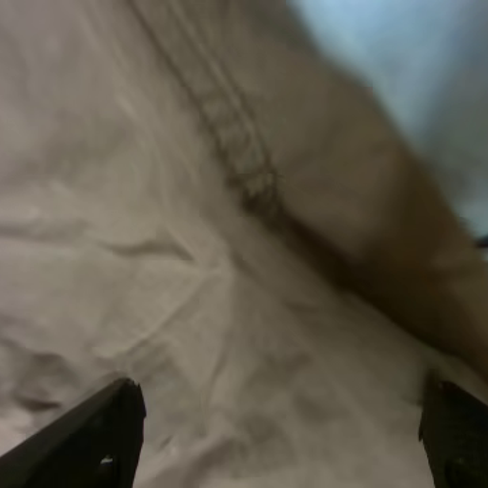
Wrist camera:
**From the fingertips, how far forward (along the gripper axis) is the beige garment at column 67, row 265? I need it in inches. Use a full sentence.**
Moving straight along its axis, the tool tip reaches the level of the beige garment at column 67, row 265 after 4.7 in.

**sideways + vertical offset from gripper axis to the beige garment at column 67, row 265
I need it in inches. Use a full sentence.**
In gripper coordinates, pointing the fingers straight at the beige garment at column 67, row 265 calls for a shift of 4.2 in to the left and 1.1 in down.

